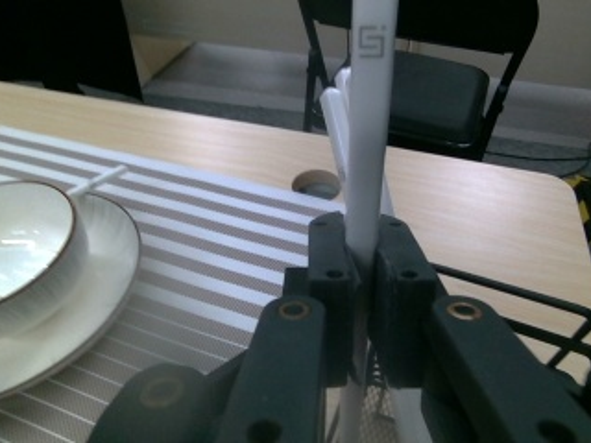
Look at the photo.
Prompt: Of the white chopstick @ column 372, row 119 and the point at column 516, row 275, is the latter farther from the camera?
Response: yes

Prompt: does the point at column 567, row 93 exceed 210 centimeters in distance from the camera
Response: no

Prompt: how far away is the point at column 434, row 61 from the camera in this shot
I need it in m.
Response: 1.058 meters

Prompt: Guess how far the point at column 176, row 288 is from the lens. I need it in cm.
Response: 32.1 centimeters

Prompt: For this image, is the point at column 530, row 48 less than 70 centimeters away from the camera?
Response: no

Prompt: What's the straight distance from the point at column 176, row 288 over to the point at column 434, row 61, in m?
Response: 0.999 meters

